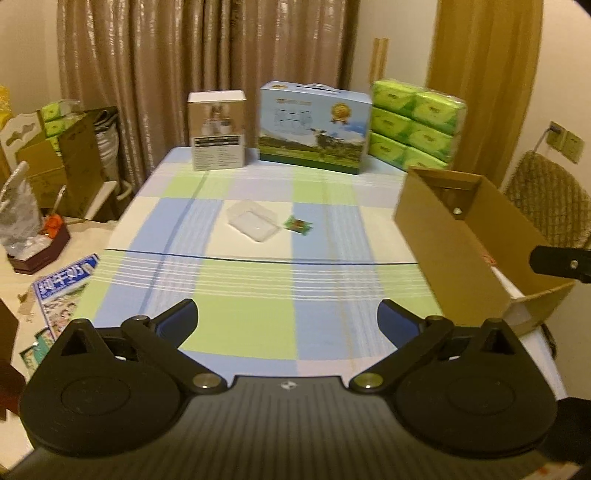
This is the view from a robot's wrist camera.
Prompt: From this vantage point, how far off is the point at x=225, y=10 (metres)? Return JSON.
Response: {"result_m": 1.055}

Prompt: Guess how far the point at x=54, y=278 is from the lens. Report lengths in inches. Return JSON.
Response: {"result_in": 21.4}

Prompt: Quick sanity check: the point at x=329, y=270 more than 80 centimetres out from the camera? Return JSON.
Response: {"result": false}

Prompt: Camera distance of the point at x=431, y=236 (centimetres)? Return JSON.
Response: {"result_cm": 42.1}

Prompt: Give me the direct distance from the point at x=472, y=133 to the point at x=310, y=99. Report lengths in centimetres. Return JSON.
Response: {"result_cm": 61.2}

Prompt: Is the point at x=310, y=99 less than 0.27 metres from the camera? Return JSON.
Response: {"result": false}

